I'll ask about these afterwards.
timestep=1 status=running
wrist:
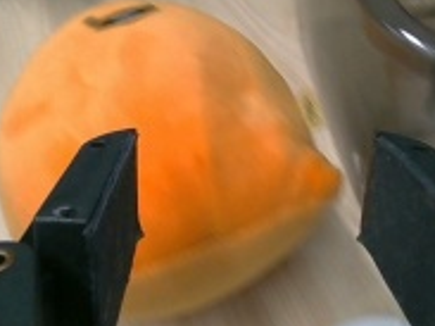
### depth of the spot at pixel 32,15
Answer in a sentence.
Relative to the camera, the spot at pixel 32,15 sits at a depth of 0.396 m.

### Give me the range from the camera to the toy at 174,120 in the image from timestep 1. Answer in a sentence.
The distance from the camera to the toy at 174,120 in the image from timestep 1 comes out to 0.169 m.

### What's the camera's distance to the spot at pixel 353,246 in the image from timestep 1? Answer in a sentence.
Looking through the camera, the spot at pixel 353,246 in the image from timestep 1 is about 0.247 m away.

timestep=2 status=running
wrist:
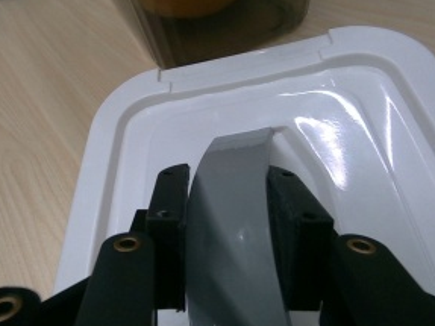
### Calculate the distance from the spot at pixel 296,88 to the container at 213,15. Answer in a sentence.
The estimated distance from the container at 213,15 to the spot at pixel 296,88 is 0.077 m.

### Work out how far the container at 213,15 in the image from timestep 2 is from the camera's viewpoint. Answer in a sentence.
The photo places the container at 213,15 in the image from timestep 2 at a depth of 0.211 m.

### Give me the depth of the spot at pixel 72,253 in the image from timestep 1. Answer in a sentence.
The estimated depth of the spot at pixel 72,253 in the image from timestep 1 from the camera is 0.071 m.

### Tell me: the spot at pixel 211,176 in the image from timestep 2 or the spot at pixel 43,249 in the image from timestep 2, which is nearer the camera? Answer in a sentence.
Of the two, the spot at pixel 211,176 in the image from timestep 2 and the spot at pixel 43,249 in the image from timestep 2, the one nearest the camera is the spot at pixel 211,176 in the image from timestep 2.

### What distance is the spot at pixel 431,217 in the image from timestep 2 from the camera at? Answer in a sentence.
Seen from the camera, the spot at pixel 431,217 in the image from timestep 2 lies at a depth of 0.122 m.

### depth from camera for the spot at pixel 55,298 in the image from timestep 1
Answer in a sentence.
The camera sees the spot at pixel 55,298 in the image from timestep 1 at a depth of 0.073 m.

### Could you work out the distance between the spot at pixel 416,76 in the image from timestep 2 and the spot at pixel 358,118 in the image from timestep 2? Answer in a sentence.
The vector from the spot at pixel 416,76 in the image from timestep 2 to the spot at pixel 358,118 in the image from timestep 2 has a length of 0.033 m.

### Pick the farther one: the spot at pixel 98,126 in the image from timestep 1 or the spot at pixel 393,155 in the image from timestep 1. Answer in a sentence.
Comparing how far the spot at pixel 98,126 in the image from timestep 1 and the spot at pixel 393,155 in the image from timestep 1 are from the camera, the farther is the spot at pixel 98,126 in the image from timestep 1.

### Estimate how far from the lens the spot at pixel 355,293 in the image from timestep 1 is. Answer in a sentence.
Measured from the camera, the spot at pixel 355,293 in the image from timestep 1 is 0.231 m away.

